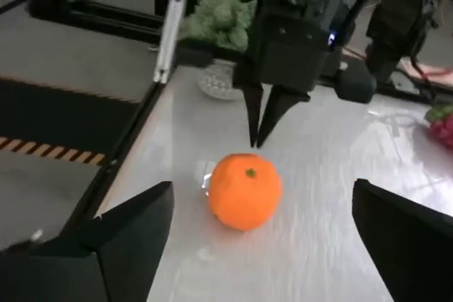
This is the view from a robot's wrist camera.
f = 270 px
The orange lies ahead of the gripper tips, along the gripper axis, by twelve centimetres.
